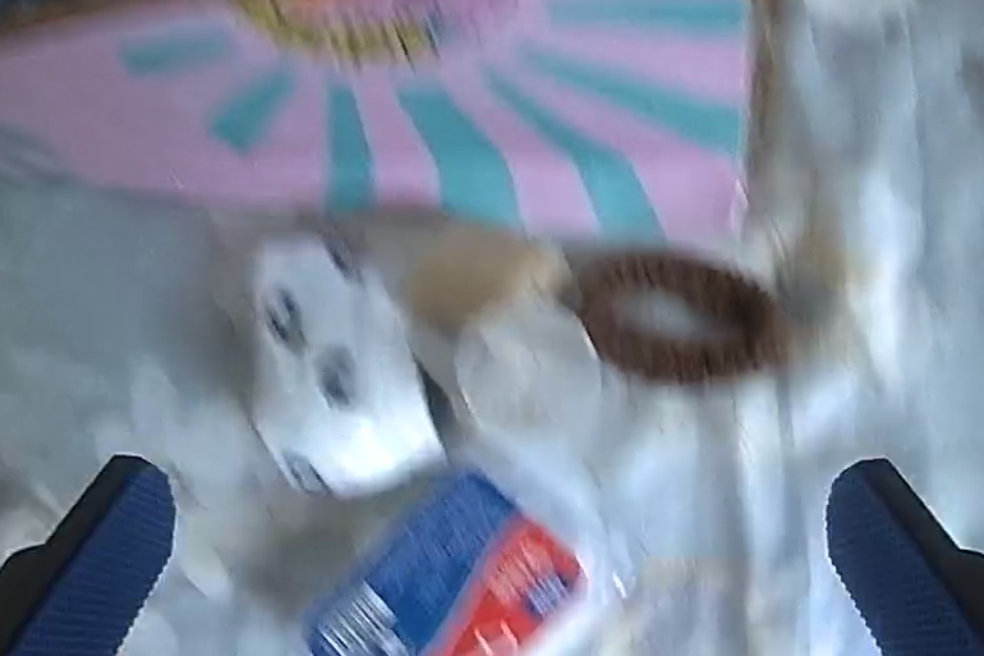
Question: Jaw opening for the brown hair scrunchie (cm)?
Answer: 3 cm

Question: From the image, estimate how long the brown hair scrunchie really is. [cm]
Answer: 5 cm

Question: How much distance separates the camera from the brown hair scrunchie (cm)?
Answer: 19 cm

